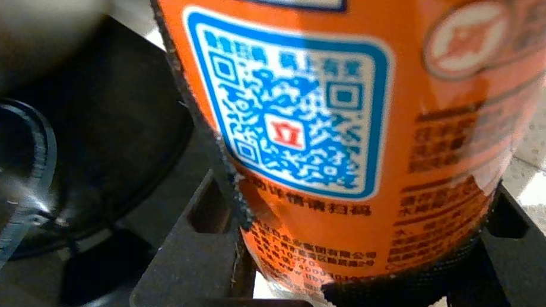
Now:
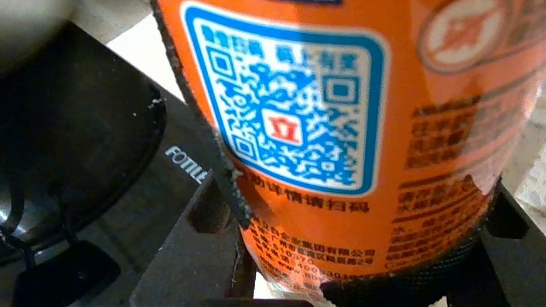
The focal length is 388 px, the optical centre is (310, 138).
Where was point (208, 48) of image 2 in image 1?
on the gripper
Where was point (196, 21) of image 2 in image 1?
on the gripper
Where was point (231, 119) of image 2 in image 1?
on the gripper
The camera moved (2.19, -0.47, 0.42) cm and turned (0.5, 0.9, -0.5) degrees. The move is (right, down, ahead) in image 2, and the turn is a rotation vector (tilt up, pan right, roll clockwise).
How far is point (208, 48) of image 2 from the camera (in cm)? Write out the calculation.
Match in image 1: it moves with the camera, so can't triangulate
Depth by eye ≈ 4.9 cm
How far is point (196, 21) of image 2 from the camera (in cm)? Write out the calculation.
Match in image 1: it moves with the camera, so can't triangulate
Depth by eye ≈ 4.7 cm
